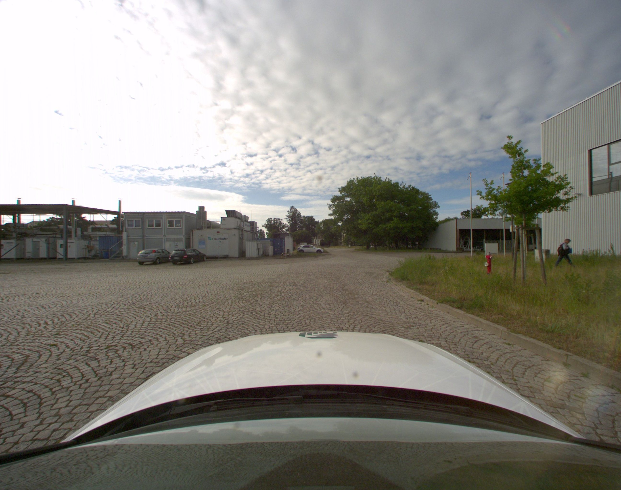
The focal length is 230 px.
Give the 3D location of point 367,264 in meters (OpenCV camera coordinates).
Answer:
(4.37, 1.70, 19.13)

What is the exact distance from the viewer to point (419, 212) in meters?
42.3

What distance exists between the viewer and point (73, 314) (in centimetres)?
508

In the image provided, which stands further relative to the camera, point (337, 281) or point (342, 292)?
point (337, 281)

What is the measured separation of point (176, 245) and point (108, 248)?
35.4 ft

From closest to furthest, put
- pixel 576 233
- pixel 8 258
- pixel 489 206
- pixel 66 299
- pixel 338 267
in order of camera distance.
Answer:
pixel 66 299 → pixel 489 206 → pixel 338 267 → pixel 576 233 → pixel 8 258

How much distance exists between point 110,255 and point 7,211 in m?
18.1

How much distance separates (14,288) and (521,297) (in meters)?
16.4

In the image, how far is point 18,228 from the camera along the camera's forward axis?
35.0 m

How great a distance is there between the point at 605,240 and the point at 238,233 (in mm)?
35898

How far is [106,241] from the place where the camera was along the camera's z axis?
30.9m

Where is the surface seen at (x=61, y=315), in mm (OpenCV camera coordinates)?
(-5491, 1545, 5033)

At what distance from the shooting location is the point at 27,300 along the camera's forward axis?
6.38m

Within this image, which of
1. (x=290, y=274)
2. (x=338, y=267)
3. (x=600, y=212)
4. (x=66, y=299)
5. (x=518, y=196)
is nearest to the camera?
(x=66, y=299)

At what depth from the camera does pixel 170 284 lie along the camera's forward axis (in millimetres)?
8988

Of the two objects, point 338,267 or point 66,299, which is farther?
point 338,267

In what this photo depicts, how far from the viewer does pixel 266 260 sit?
26231 millimetres

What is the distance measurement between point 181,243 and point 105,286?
2194cm

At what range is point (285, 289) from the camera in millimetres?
8288

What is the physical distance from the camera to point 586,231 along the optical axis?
21.3 m

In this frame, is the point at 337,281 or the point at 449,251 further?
the point at 449,251

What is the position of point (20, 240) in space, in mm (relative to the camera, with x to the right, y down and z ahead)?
(-39253, -366, 31037)

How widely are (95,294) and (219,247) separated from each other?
73.2ft
